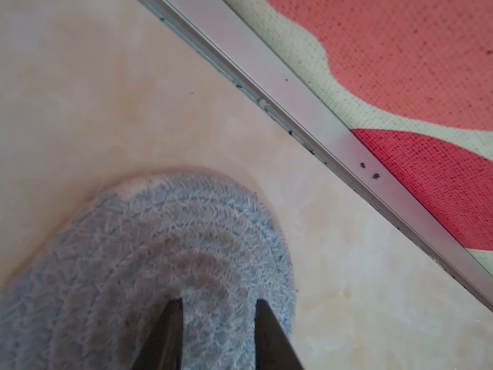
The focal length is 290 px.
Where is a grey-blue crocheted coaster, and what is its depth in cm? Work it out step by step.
Pixel: (168, 236)
Edges: (4, 291), (295, 291)
Span in pixels = 295 - 4 = 291 px
True span ≈ 11.0 cm
Depth = focal length * true span / span in pixels = 290 * 11.0 / 291 = 11.0 cm
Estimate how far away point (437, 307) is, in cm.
19.5
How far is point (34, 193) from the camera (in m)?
0.085
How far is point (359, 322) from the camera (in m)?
0.155
